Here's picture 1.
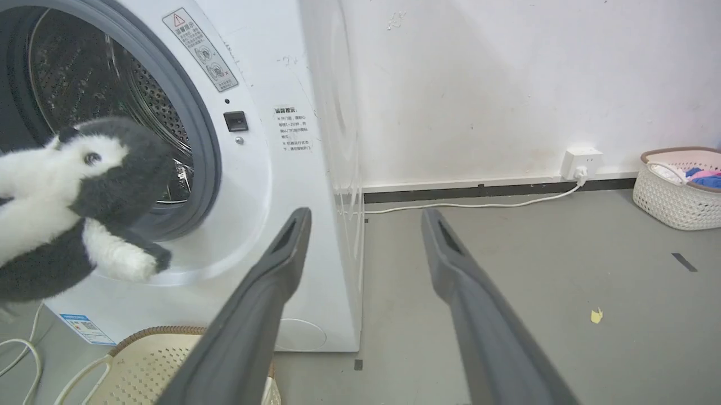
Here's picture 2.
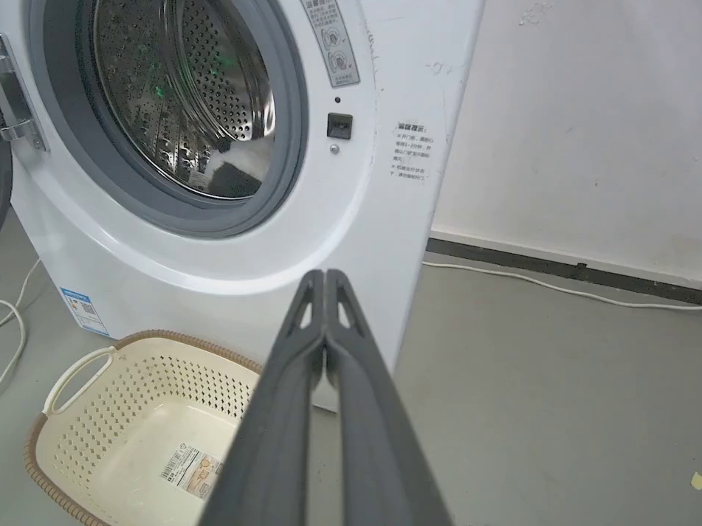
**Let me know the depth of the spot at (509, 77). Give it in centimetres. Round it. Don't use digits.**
seventy-three centimetres

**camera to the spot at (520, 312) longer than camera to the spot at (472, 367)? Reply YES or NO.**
YES

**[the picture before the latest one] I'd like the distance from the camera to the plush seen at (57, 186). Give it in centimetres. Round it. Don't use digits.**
twenty-three centimetres

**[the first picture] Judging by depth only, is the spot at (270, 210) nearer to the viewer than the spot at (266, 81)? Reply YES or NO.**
NO

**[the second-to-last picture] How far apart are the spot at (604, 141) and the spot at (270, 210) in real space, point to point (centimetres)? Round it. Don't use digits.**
one hundred centimetres

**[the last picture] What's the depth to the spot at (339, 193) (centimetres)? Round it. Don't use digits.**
thirty-seven centimetres

